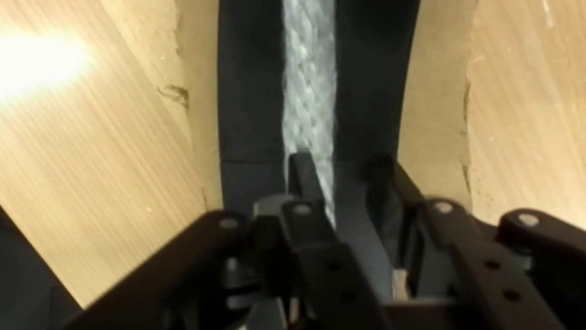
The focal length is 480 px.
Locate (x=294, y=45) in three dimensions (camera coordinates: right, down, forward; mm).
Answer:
(0, -38, 151)

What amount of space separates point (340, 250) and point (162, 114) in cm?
17.3

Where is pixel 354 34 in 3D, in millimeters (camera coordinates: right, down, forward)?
(19, -41, 152)

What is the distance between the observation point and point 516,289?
0.306ft

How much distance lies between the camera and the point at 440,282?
11.2cm

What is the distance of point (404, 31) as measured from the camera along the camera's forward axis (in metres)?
0.153

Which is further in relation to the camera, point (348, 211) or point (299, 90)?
point (348, 211)

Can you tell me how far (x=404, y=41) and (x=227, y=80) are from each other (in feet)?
0.191

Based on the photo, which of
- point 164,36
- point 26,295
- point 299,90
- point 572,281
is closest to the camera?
point 572,281

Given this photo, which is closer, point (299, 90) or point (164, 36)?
point (299, 90)

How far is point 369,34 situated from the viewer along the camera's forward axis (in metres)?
0.152

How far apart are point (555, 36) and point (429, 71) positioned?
8.8 centimetres

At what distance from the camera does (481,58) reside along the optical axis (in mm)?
228

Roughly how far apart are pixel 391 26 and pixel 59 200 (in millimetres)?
221

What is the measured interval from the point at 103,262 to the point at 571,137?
26.8 cm

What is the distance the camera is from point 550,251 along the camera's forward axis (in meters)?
0.119

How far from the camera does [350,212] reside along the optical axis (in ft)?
0.603

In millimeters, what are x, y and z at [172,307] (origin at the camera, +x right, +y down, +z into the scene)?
(-25, 29, 97)

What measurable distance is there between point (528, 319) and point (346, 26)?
0.322 feet

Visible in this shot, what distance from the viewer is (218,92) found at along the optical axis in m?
0.162

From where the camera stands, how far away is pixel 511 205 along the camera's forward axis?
0.839 feet

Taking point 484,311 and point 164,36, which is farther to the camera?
point 164,36

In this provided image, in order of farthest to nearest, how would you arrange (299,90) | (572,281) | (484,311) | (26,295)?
(26,295), (299,90), (572,281), (484,311)
